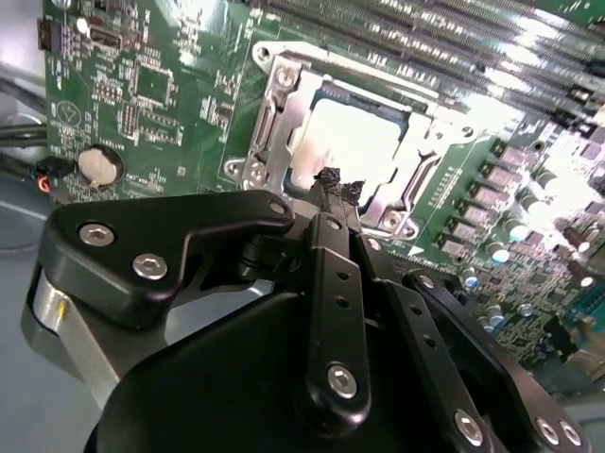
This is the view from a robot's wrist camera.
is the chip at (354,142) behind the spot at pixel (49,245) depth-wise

yes

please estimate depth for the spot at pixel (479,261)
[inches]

Depth: 7.7 inches.

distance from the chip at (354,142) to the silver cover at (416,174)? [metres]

Approximately 0.033 metres.

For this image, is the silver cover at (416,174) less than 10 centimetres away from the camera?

no

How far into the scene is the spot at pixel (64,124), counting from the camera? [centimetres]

About 18.5 centimetres from the camera.

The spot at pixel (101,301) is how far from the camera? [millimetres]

68 millimetres or so.

